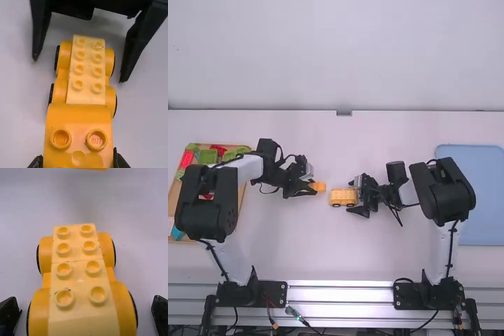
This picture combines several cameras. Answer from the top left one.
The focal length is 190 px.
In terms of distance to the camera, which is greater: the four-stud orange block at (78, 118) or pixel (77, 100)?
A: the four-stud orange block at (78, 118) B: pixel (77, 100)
B
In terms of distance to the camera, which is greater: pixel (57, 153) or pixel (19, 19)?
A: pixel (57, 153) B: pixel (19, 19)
B
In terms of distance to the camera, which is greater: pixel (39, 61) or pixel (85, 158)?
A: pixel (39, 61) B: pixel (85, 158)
A
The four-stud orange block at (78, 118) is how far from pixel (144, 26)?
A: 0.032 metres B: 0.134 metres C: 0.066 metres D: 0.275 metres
B
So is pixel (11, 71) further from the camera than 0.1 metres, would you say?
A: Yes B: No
A
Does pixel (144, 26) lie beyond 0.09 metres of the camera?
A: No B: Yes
B
